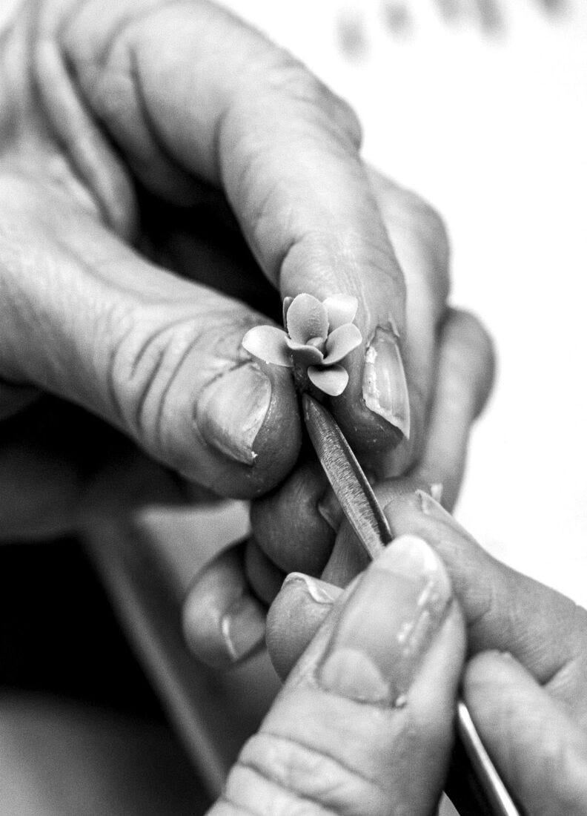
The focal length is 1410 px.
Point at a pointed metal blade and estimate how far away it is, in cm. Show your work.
Position in the image: (345, 476)
Endpoints: (304, 393), (380, 552)
Size in pixels = √((380 - 304)² + (552 - 393)²) = 176 px
Physical size ≈ 2.2 cm
Depth = focal length · physical size / size in pixels = 1410 · 2.2 / 176 = 17.6 cm
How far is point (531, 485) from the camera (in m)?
0.257
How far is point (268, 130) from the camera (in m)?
0.218
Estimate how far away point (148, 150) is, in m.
0.248
